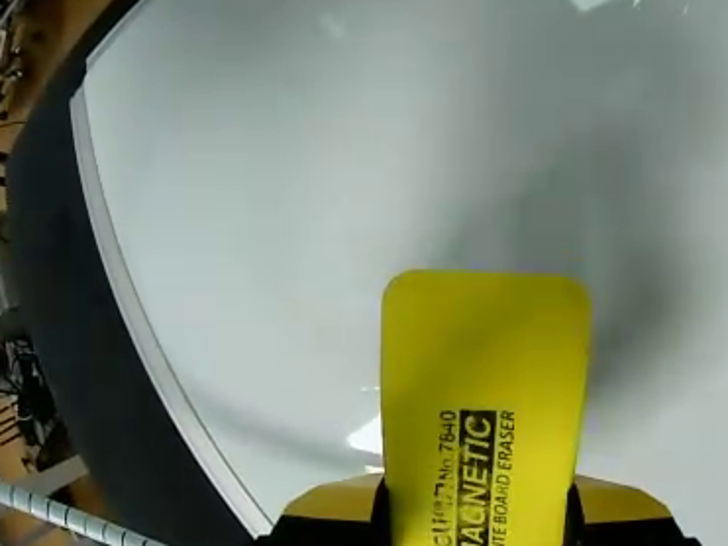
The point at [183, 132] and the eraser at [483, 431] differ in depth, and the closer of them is the eraser at [483, 431].
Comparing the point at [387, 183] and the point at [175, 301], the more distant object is the point at [175, 301].
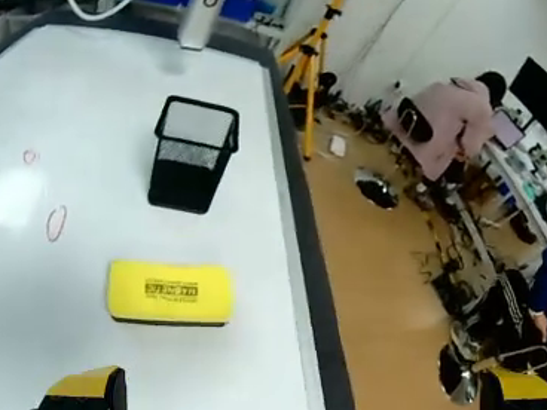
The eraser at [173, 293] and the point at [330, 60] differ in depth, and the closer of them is the eraser at [173, 293].
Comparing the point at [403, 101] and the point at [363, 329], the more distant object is the point at [403, 101].
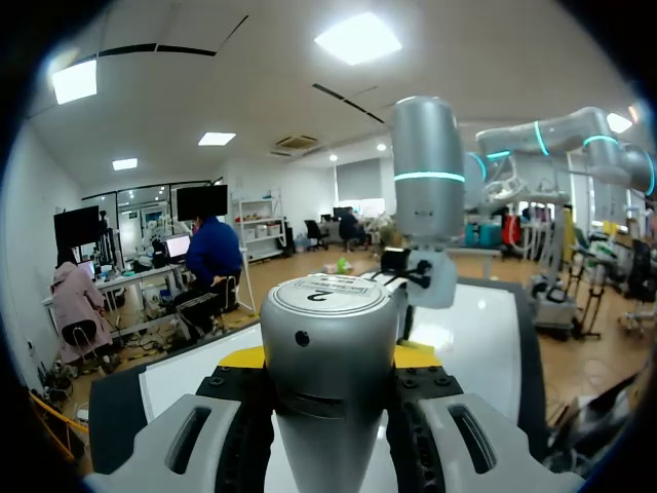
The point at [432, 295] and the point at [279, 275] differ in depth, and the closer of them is the point at [432, 295].
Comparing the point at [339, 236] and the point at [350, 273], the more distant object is the point at [339, 236].
